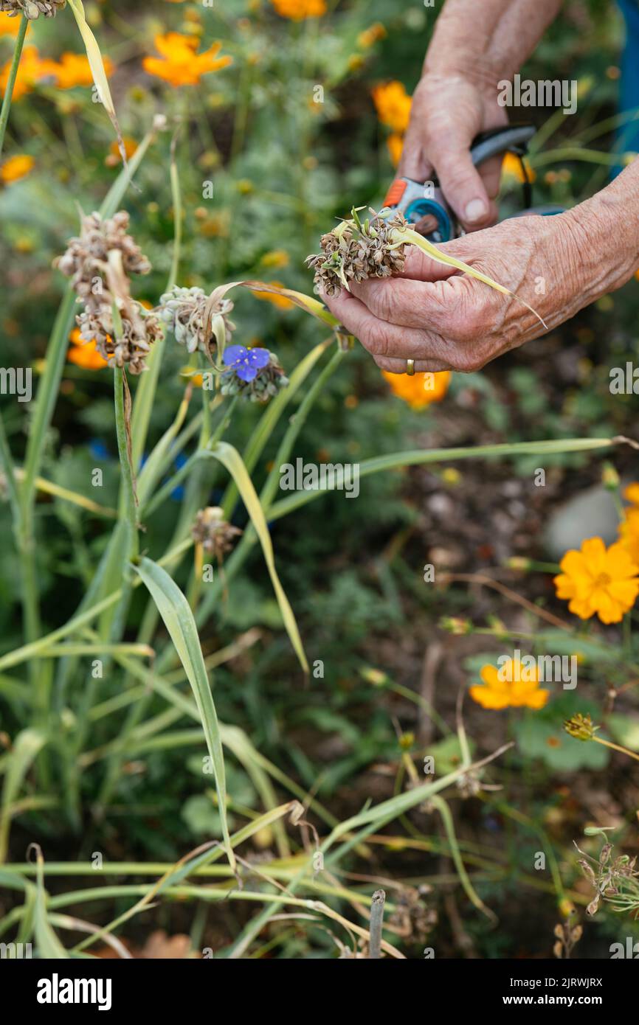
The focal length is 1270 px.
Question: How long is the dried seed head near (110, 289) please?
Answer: about 7.4 centimetres

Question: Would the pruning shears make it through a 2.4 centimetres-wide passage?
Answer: nope

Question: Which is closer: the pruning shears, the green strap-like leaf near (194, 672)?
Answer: the green strap-like leaf

